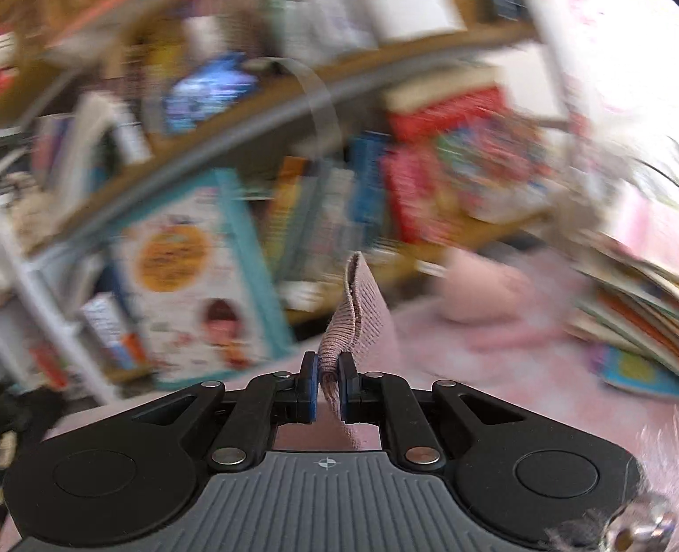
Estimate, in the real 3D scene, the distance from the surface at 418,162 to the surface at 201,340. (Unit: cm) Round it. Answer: 41 cm
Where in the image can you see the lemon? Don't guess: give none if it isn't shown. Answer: none
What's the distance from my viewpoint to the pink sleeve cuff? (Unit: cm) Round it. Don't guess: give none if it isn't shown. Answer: 16 cm
